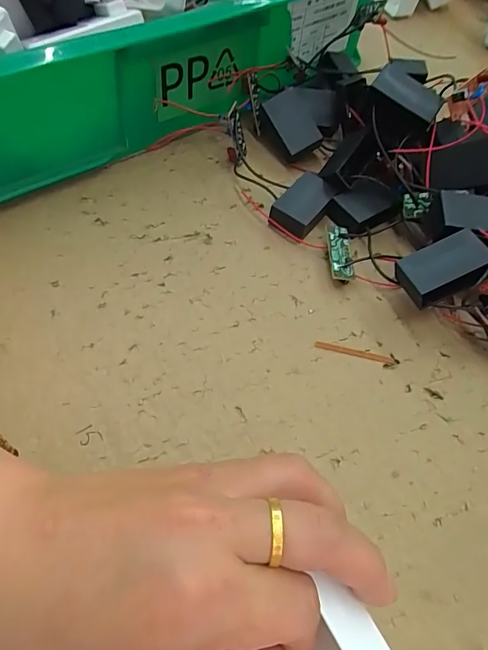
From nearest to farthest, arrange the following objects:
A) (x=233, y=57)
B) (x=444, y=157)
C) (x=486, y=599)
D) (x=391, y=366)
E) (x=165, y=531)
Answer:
1. (x=165, y=531)
2. (x=486, y=599)
3. (x=391, y=366)
4. (x=444, y=157)
5. (x=233, y=57)

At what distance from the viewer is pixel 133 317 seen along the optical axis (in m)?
0.260

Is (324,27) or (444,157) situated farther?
(324,27)

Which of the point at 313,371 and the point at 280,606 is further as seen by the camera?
the point at 313,371

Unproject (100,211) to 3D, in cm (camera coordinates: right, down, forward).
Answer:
(-10.0, -7.9, 30.3)

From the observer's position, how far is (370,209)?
0.997ft

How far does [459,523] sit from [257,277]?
17.6 cm

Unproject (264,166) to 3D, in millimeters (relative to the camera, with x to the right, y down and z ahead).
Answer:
(17, -129, 352)

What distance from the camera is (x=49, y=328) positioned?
0.831 feet

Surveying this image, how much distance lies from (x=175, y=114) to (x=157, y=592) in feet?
1.038

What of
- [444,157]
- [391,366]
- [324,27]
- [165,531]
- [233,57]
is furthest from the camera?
[324,27]

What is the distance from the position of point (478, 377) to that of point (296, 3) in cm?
29.4

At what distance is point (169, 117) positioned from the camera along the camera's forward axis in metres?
0.332

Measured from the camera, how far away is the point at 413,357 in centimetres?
26.1

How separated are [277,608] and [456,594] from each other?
12.0cm

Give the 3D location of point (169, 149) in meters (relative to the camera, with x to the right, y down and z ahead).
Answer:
(-0.059, -0.140, 0.344)

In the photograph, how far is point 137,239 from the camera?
0.959 ft

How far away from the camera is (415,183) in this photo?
0.977 ft

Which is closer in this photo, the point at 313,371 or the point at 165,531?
the point at 165,531

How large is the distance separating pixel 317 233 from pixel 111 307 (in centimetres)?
15.1

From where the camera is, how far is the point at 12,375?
0.234m

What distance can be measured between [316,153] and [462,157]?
113 millimetres

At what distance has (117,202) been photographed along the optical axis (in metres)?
0.306
